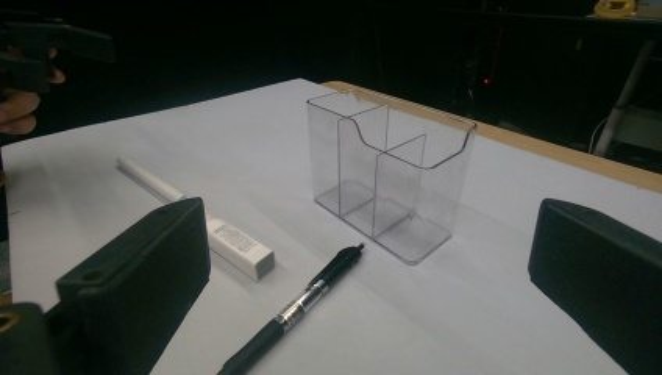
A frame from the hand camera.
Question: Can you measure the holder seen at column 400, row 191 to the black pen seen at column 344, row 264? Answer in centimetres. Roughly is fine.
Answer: ~7cm

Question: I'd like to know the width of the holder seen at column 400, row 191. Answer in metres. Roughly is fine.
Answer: 0.13m

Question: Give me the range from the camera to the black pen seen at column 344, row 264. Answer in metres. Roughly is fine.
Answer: 0.25m or so.

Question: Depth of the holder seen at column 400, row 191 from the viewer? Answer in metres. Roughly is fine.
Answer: That's 0.24m.

